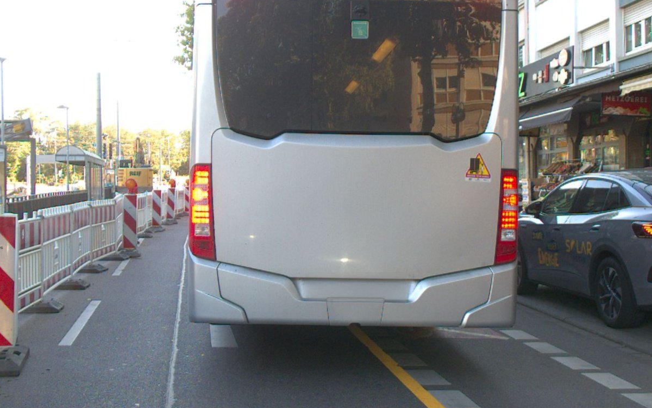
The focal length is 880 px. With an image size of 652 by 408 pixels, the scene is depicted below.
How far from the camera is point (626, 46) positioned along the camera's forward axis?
23430 millimetres

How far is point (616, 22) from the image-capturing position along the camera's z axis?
76.7 feet

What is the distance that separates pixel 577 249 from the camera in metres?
10.4

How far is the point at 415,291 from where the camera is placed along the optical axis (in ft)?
21.5

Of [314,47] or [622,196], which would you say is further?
[622,196]

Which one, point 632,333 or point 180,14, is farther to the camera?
point 180,14

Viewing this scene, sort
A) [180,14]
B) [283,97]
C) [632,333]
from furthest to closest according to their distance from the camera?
[180,14]
[632,333]
[283,97]

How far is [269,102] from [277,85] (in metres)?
0.14

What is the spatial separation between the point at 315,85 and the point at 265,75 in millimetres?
375

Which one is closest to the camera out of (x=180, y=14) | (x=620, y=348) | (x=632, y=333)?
(x=620, y=348)

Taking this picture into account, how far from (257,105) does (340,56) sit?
72cm

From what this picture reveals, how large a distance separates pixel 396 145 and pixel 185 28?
37300 mm

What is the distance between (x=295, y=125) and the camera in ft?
21.2

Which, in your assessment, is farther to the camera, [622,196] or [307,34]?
[622,196]

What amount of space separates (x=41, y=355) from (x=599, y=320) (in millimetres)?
6031

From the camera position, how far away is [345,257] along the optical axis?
255 inches

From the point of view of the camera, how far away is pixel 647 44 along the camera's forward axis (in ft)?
72.9

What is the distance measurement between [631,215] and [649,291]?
80 cm

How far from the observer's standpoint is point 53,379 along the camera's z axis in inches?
264

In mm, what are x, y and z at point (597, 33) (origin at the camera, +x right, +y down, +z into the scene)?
(7916, -4735, 25900)

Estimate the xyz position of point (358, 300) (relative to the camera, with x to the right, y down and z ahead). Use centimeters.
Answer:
(24, 67, 651)

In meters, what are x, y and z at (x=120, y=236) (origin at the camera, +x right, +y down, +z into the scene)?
(-4.08, 0.62, 17.23)

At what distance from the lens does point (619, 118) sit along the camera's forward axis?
23.9 metres
